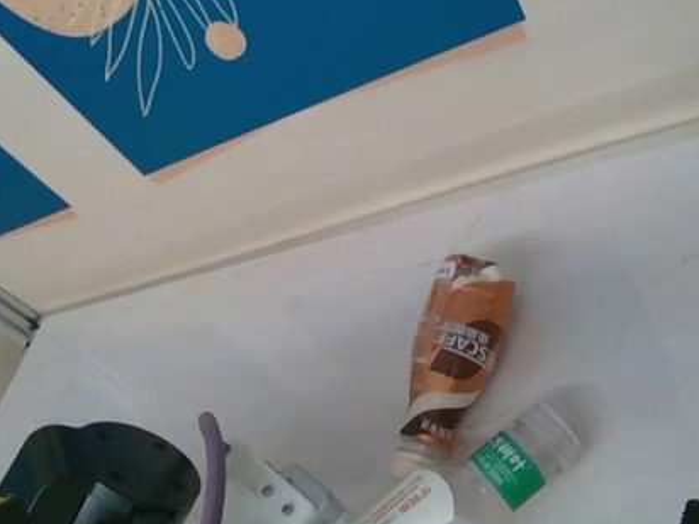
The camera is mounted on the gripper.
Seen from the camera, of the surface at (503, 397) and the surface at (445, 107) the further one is the surface at (445, 107).
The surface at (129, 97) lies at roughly 0.630 m from the camera.
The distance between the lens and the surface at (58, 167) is 0.720 m.
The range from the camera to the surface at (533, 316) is 0.492 m.
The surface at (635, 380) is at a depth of 0.420 m.
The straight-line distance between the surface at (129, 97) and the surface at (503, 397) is 0.433 m.
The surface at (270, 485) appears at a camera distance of 0.337 m.
